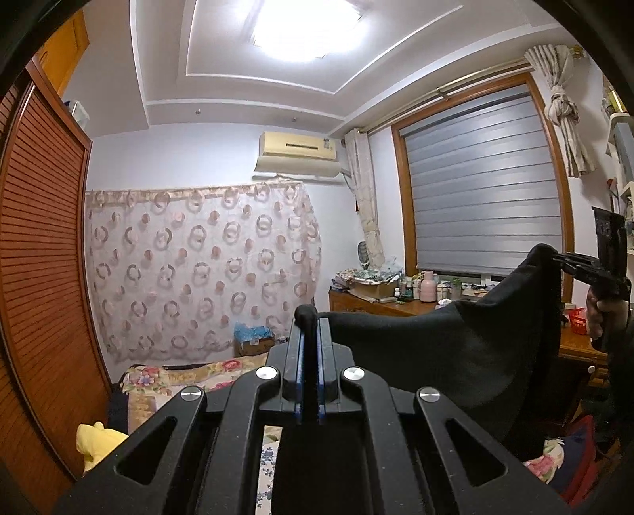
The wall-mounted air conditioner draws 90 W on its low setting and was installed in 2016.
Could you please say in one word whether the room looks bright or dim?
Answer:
Bright
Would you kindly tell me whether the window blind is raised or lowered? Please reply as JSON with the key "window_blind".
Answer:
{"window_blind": "lowered"}
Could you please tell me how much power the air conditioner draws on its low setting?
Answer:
The air conditioner draws 90 W on its low setting.
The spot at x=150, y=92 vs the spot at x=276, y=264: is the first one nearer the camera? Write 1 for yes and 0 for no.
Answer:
1
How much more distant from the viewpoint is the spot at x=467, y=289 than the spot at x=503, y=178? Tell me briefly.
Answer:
Estimated 0.35 meters.
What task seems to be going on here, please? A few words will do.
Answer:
Handling a dark cloth with grippers
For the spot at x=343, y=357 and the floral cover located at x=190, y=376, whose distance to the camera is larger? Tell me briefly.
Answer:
That's the floral cover located at x=190, y=376.
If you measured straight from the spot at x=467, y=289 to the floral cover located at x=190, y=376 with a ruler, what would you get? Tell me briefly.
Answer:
They're about 1.94 meters apart.
